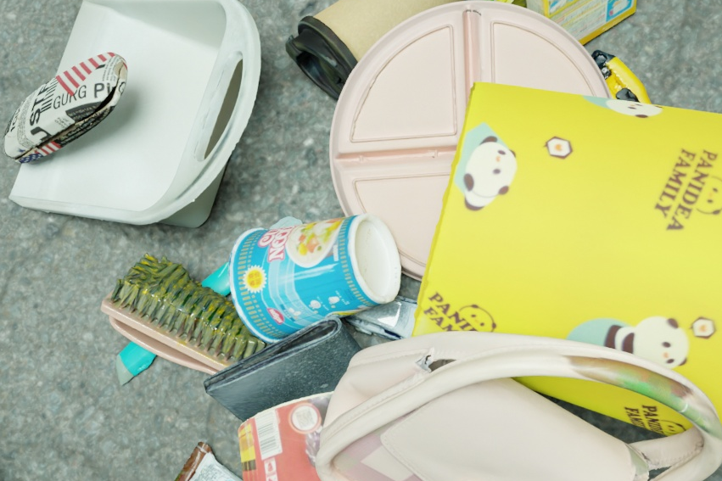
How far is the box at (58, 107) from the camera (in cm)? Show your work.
Edges: (4, 151), (126, 61)
Actual span parallel to the image plane: about 13.4 cm
Apparent span = sqrt((126 - 4)^2 + (151 - 61)^2) = 152 px
Focal length: about 780 px
Depth = focal length * actual span / apparent span = 780 * 13.4 / 152 = 68.8 cm
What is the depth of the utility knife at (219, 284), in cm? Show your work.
Edges: (117, 374), (291, 216)
Actual span parallel to the image plane: about 20.9 cm
Apparent span = sqrt((291 - 117)^2 + (374 - 216)^2) = 235 px
Depth = focal length * actual span / apparent span = 780 * 20.9 / 235 = 69.4 cm
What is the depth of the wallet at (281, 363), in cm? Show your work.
Edges: (223, 406), (356, 340)
Actual span parallel to the image plane: about 11.9 cm
Apparent span = sqrt((356 - 223)^2 + (406 - 340)^2) = 148 px
Depth = focal length * actual span / apparent span = 780 * 11.9 / 148 = 62.7 cm
